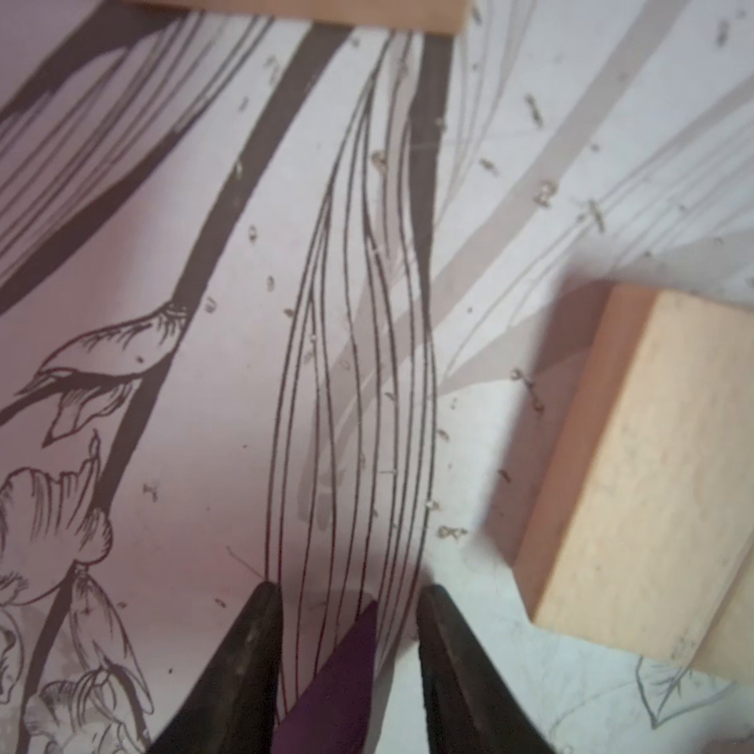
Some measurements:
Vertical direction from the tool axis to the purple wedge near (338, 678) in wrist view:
down
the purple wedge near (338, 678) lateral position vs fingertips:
left: 0.3 centimetres
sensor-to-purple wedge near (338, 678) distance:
9.3 centimetres
